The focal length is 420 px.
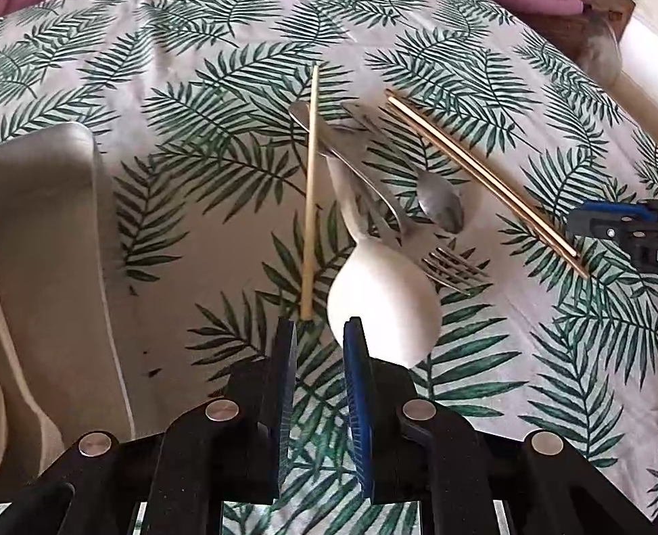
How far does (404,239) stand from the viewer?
257 mm

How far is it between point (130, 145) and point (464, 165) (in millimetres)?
251

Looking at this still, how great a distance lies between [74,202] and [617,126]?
1.737 feet

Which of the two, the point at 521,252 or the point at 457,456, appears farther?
the point at 521,252

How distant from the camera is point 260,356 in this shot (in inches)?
8.28

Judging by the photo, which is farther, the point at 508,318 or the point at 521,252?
the point at 521,252

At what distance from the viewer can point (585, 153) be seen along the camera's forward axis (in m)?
0.330

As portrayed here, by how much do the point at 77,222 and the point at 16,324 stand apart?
0.078m

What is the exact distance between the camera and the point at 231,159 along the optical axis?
27.8 centimetres

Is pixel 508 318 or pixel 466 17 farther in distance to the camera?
pixel 466 17

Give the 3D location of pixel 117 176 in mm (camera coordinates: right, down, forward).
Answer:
(-149, -62, 261)

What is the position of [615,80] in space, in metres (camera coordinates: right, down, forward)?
(1.295, -0.795, 1.401)

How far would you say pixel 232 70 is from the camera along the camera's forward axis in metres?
0.334

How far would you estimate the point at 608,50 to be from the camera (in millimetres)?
1286

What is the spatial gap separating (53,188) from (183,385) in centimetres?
16.4

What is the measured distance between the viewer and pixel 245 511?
0.553 ft

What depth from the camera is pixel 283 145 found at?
0.290 meters

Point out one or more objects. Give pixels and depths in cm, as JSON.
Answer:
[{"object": "white spoon", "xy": [383, 304], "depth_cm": 18.7}]
